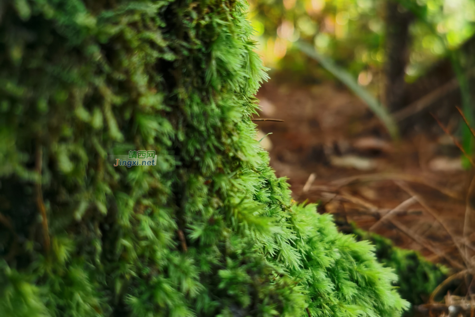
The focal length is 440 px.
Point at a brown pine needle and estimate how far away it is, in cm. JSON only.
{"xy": [40, 197], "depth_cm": 13.2}
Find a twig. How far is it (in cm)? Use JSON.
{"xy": [392, 178], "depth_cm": 31.3}
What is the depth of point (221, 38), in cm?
15.0
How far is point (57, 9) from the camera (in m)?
0.13
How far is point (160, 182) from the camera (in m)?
0.15
